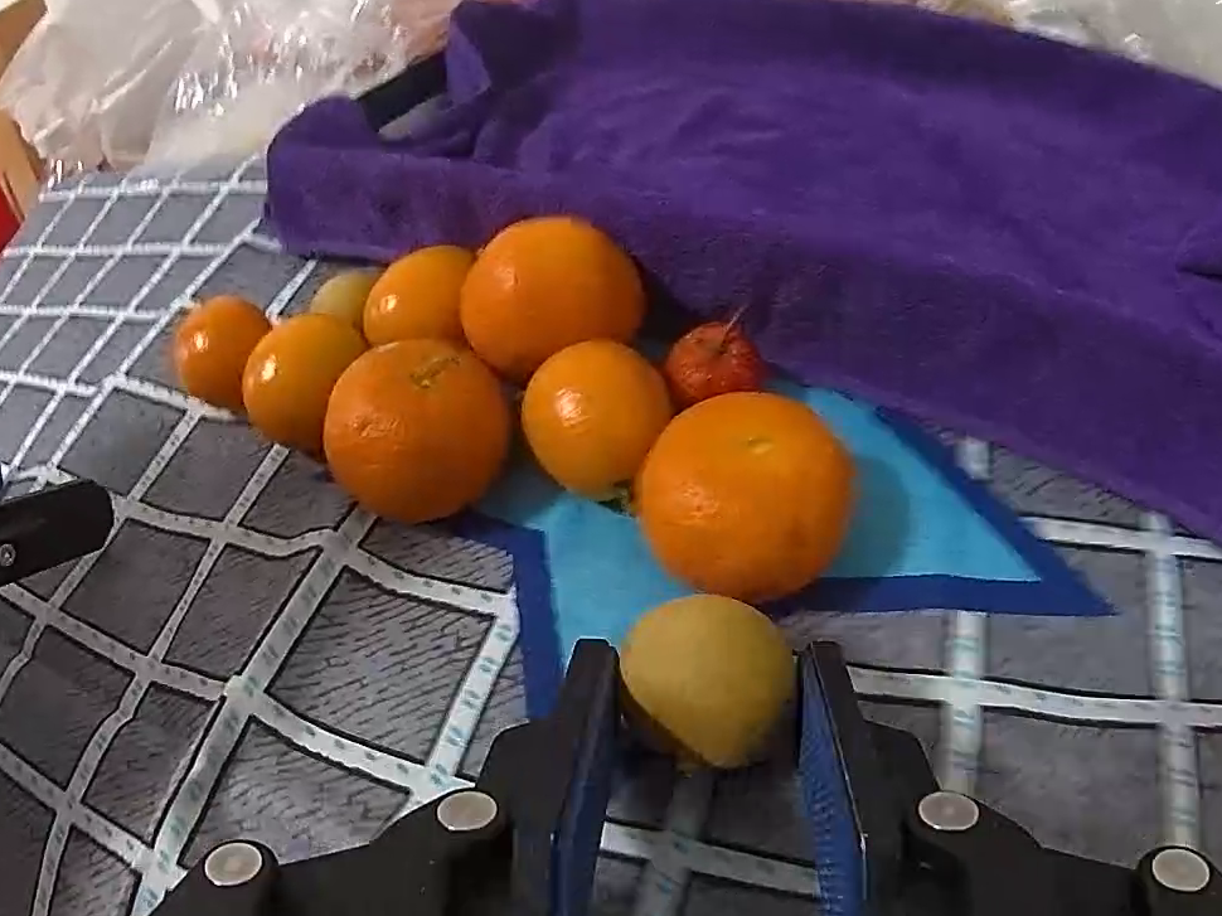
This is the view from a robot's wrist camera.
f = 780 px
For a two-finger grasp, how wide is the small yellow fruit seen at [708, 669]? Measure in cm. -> Roughly 2.5 cm.
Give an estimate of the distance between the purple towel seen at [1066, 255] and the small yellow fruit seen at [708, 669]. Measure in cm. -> 16.5 cm or so.
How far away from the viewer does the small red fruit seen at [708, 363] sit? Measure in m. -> That's 0.162 m.
